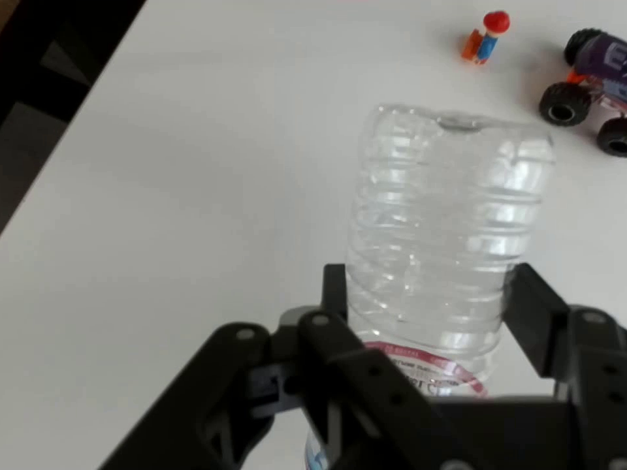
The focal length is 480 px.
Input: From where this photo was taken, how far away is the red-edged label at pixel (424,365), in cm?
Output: 15.1
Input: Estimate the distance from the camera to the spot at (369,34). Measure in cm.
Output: 29.1
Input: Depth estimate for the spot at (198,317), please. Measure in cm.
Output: 25.8
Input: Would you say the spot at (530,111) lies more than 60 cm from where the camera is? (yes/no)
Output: no
